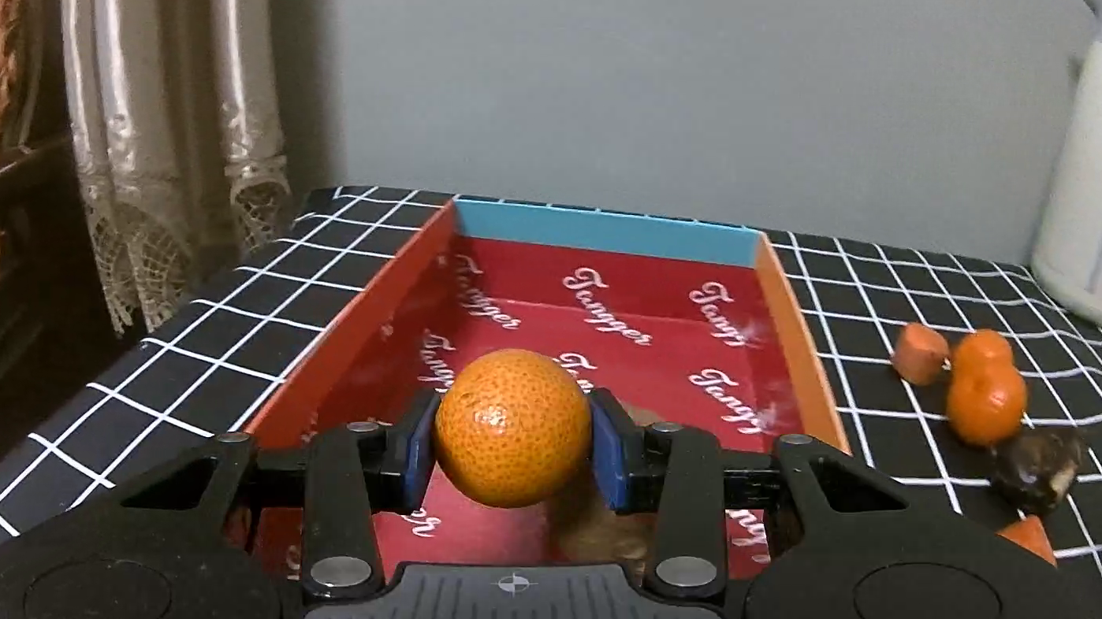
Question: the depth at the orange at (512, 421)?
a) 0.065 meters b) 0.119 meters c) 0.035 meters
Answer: b) 0.119 meters

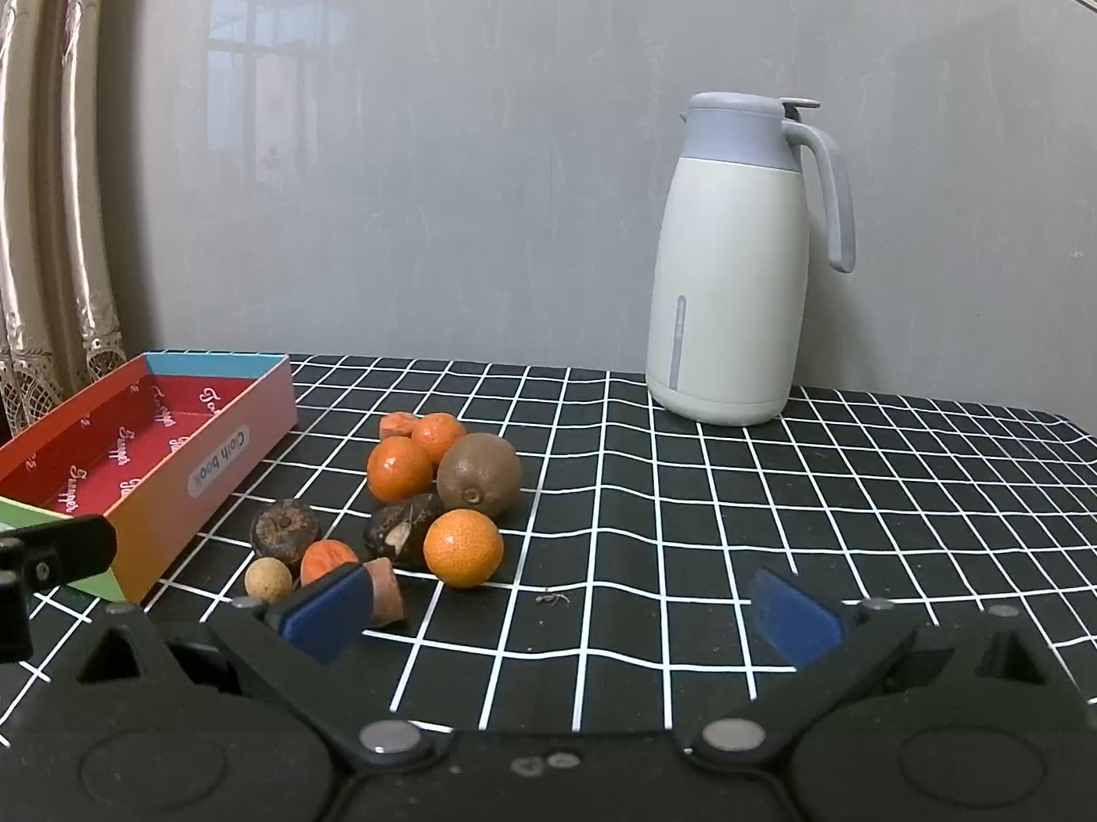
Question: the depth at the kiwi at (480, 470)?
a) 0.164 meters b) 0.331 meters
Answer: b) 0.331 meters

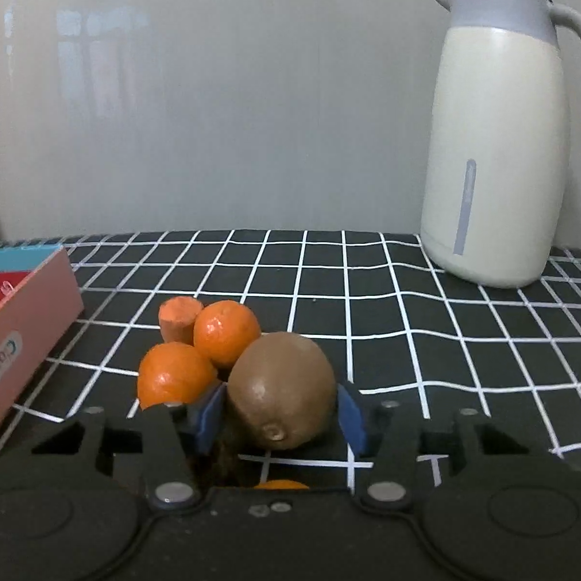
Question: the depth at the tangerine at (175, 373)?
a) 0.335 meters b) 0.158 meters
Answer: b) 0.158 meters

